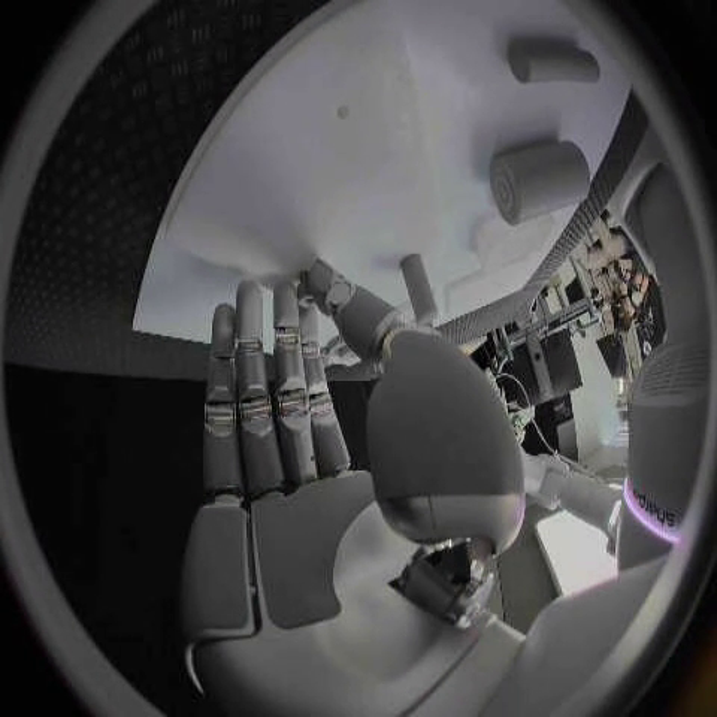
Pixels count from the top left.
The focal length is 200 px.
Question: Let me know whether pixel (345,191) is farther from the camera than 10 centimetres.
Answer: nope

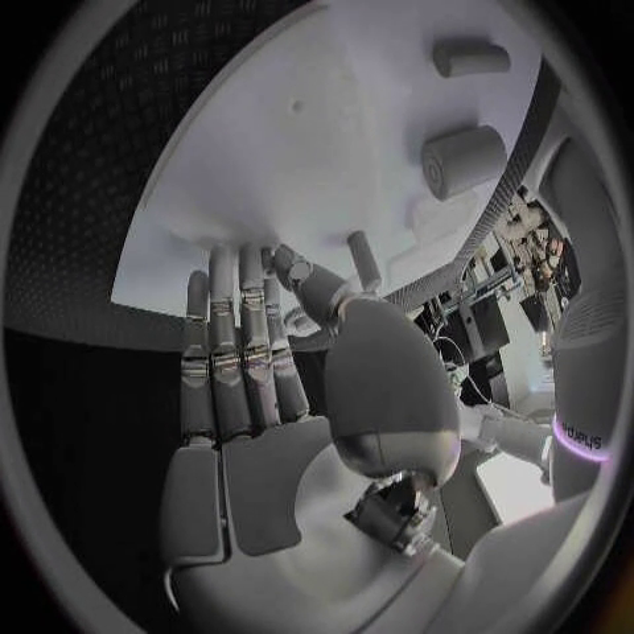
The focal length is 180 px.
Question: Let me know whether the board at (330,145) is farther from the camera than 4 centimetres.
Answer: yep

